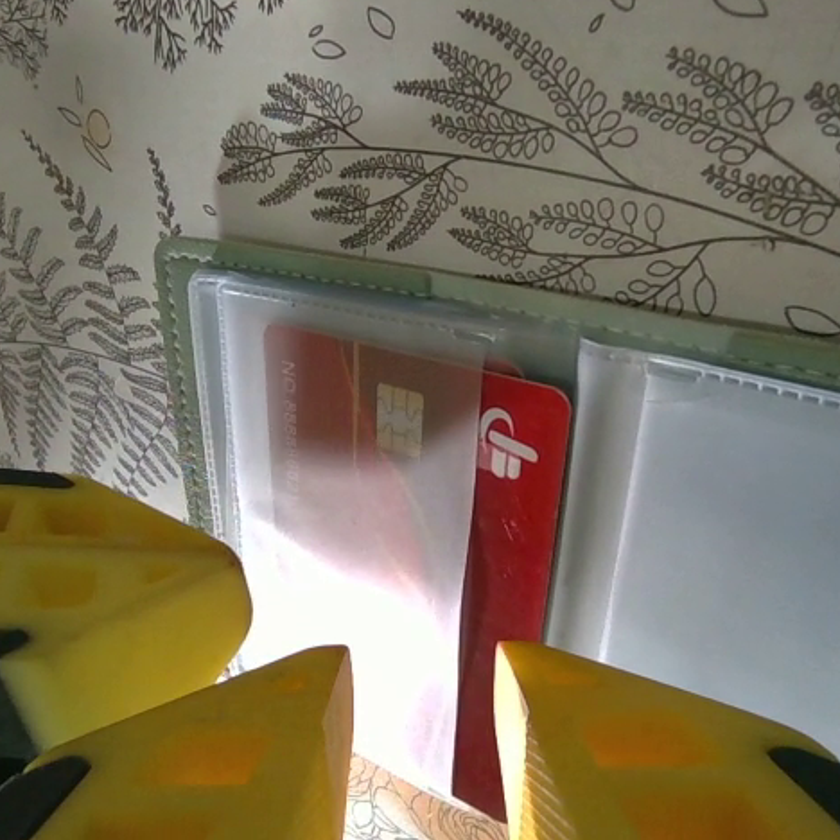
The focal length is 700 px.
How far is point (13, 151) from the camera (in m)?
0.160
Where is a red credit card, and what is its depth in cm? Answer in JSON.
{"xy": [525, 419], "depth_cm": 9.8}
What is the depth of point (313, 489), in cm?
12.5
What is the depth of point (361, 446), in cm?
11.5
